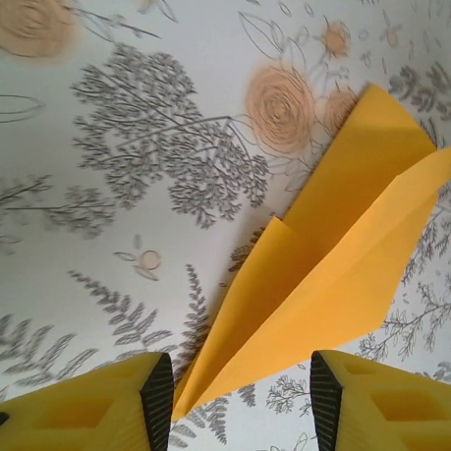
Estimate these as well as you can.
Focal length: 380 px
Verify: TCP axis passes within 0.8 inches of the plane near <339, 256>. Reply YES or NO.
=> NO
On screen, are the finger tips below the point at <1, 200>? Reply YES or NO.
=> YES
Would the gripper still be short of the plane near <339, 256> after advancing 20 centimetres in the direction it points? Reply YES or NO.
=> NO
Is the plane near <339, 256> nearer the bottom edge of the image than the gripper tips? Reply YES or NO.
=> NO
